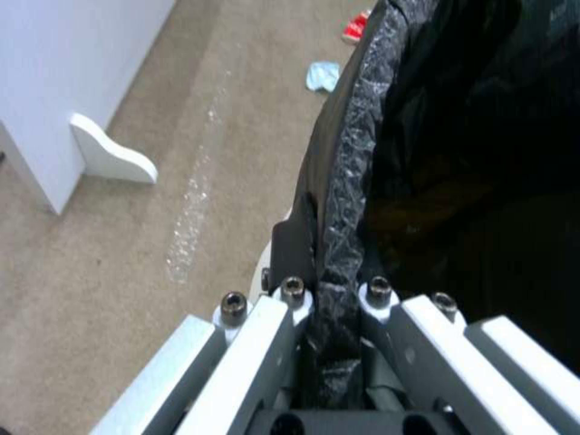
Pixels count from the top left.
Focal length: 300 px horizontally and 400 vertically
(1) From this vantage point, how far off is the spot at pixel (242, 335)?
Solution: Approximately 7.8 cm.
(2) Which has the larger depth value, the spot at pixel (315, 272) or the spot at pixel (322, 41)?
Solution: The more distant is the spot at pixel (322, 41).
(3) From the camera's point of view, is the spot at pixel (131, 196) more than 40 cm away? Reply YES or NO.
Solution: YES
